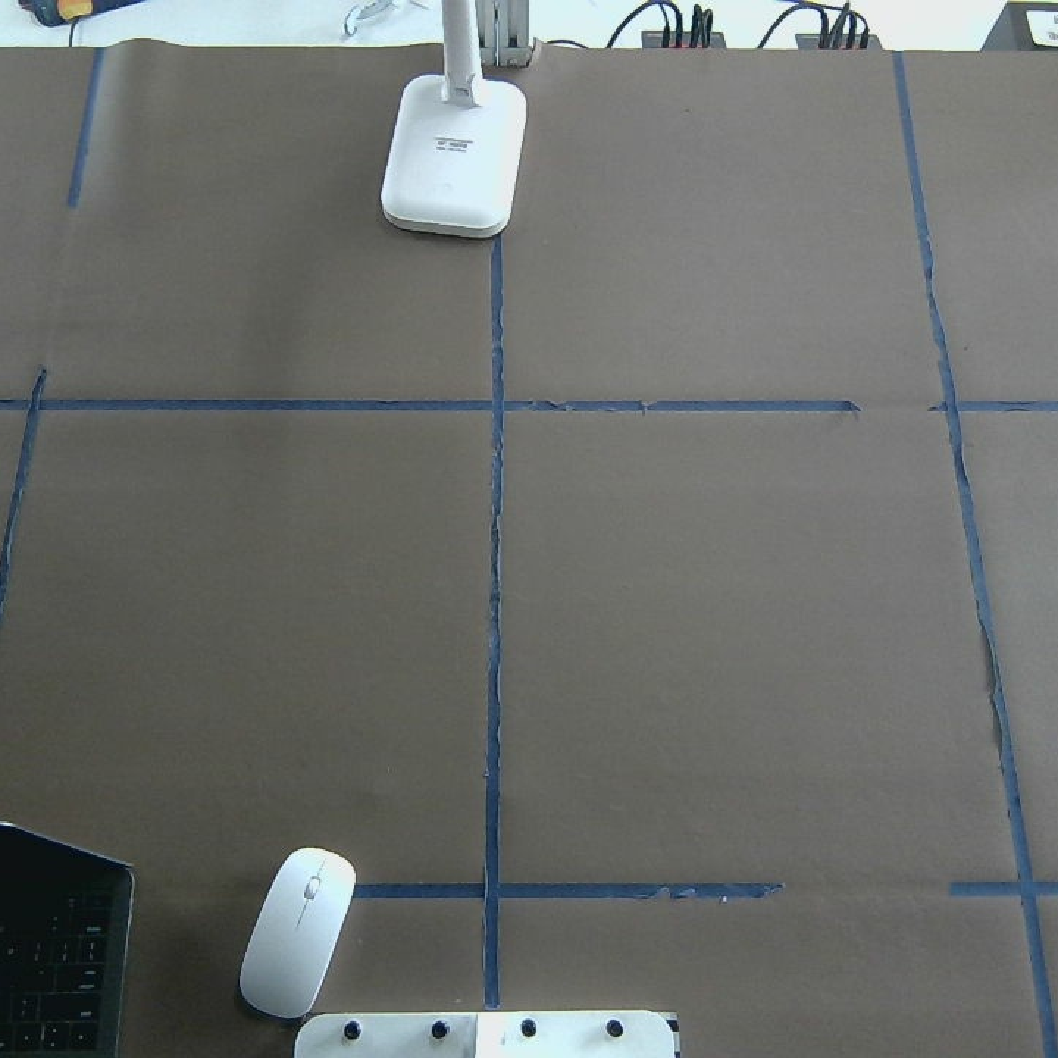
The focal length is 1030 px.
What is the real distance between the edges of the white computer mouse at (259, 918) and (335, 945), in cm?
5.7
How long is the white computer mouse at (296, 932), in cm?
11.5
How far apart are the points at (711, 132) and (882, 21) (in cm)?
36.0
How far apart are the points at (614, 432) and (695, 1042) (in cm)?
47.7
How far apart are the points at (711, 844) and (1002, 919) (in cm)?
21.8
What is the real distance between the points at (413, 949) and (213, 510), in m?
0.386
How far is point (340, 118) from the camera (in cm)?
101.2
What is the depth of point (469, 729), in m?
0.796
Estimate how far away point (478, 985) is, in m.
0.734
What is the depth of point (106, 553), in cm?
85.0
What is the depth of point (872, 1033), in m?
0.726
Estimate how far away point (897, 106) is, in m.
1.018
